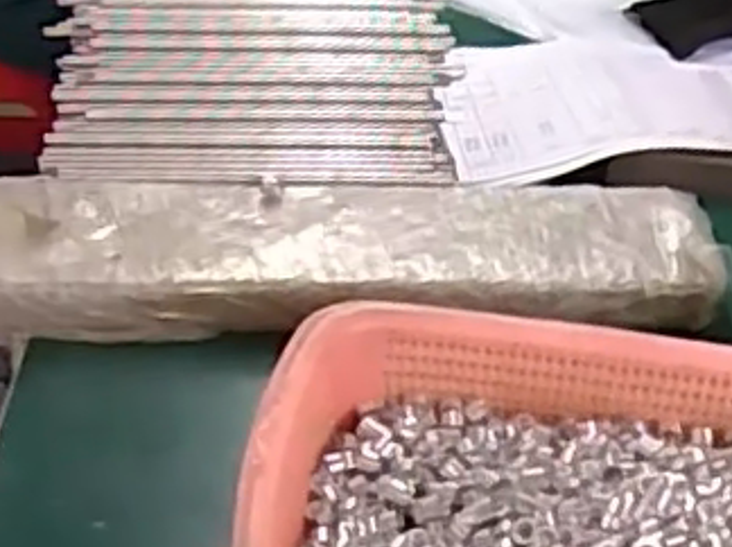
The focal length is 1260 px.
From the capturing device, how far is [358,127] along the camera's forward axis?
0.80 meters

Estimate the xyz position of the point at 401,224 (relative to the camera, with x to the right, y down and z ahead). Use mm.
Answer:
(20, -28, 732)

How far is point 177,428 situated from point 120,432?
0.03 meters

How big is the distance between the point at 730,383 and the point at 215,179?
321 mm

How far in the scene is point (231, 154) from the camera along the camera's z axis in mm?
771

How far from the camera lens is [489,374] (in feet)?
2.02

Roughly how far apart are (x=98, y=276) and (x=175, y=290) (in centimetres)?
4.2

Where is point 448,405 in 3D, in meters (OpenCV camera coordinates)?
(0.040, 0.065, 0.620)

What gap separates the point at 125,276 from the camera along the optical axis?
26.67 inches

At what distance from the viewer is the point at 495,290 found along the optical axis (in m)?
0.70

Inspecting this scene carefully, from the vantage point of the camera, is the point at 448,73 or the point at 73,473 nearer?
the point at 73,473

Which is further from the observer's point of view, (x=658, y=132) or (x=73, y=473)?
(x=658, y=132)

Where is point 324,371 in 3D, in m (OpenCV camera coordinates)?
(-0.020, 0.046, 0.590)

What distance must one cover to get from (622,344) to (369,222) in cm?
18.4

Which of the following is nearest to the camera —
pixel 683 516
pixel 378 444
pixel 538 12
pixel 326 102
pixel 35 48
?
pixel 683 516

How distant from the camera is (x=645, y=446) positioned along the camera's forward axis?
1.903ft

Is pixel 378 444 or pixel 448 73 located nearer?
pixel 378 444

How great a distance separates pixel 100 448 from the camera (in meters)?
0.63

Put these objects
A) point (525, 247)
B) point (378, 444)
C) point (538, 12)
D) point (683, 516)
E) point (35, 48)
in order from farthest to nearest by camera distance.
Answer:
point (35, 48), point (538, 12), point (525, 247), point (378, 444), point (683, 516)

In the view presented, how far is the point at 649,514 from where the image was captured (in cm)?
53.0

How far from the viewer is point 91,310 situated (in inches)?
26.59

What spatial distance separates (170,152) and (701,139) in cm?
34.9

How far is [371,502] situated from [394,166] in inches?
10.57
